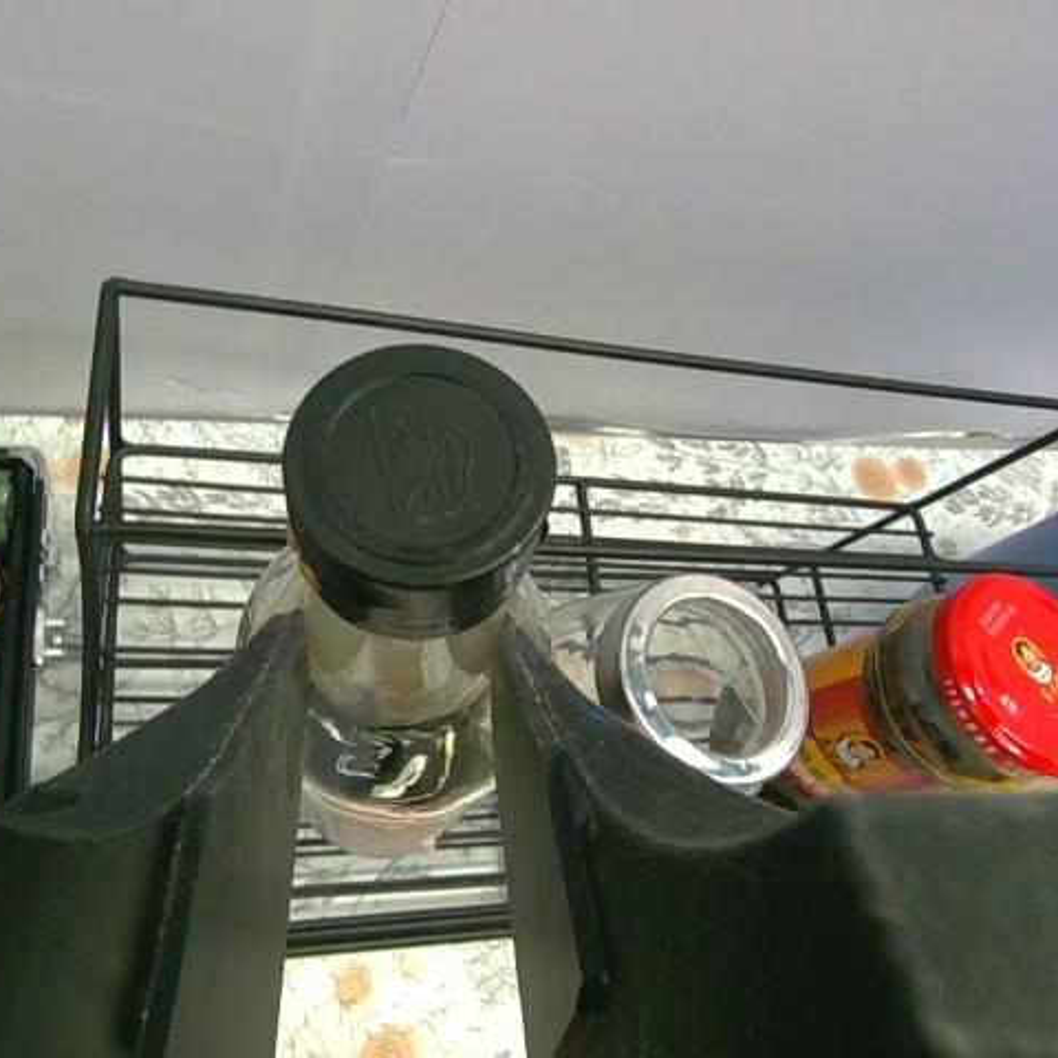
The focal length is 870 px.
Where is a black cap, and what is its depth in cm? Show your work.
Position in the image: (419, 452)
Edges: (418, 344), (418, 635)
Apparent size = 635 - 344 = 291 px
Physical size ~ 3.6 cm
Distance from the camera = focal length * physical size / apparent size = 870 * 3.6 / 291 = 10.8 cm
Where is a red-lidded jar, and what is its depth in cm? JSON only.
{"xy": [979, 688], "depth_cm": 25.8}
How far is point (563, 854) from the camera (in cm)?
7.7
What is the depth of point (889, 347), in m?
0.530
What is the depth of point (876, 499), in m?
0.661
